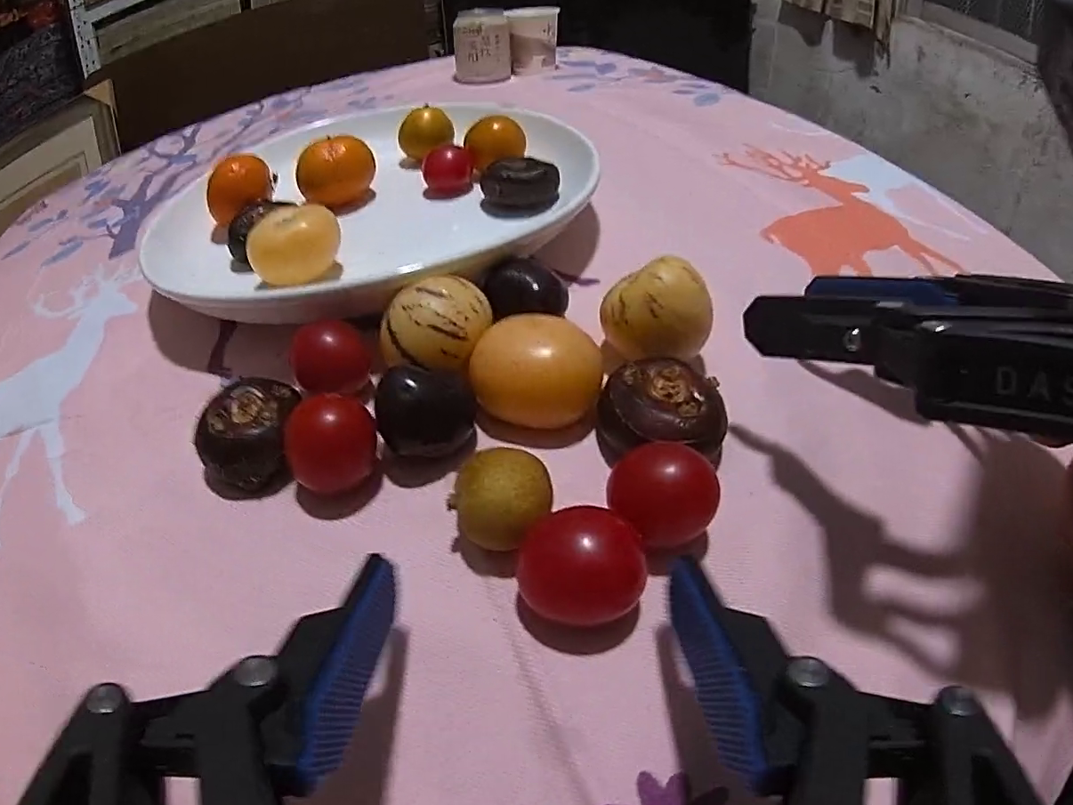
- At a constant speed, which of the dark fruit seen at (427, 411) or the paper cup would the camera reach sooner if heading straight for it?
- the dark fruit
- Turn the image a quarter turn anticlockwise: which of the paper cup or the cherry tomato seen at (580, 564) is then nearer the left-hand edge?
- the paper cup
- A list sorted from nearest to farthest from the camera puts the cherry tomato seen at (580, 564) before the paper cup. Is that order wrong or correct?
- correct
